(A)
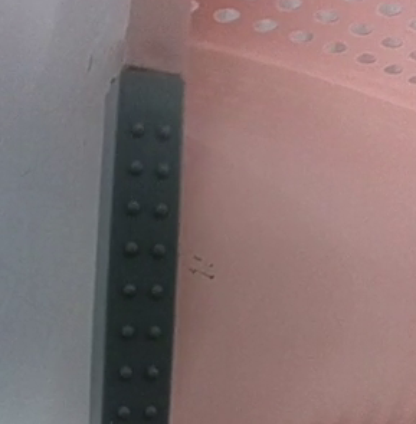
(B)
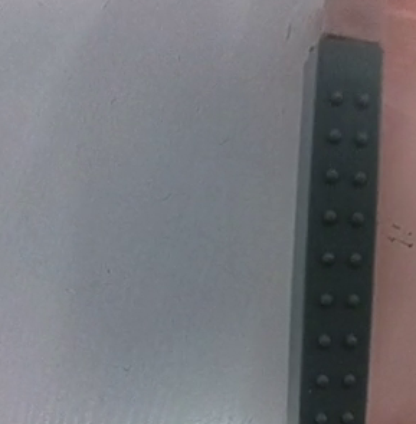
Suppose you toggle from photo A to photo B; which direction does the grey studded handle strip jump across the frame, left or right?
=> right
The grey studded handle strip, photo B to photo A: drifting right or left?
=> left
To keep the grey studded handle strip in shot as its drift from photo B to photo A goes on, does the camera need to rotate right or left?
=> left
